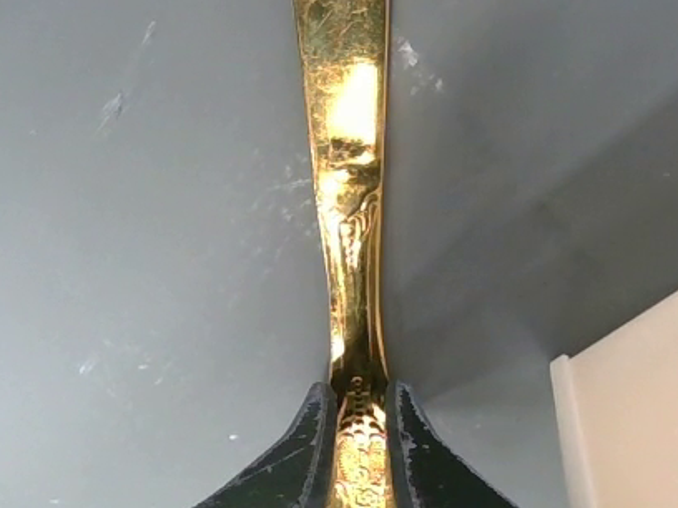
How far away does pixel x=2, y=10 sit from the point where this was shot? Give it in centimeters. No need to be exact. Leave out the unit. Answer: 14
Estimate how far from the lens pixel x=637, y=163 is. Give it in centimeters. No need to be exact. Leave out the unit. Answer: 12
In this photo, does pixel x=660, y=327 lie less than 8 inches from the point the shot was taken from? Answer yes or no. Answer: Yes.
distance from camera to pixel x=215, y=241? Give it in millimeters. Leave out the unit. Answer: 145
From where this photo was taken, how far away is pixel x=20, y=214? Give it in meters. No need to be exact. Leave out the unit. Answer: 0.15
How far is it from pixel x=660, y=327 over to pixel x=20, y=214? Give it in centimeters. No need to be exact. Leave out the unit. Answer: 14
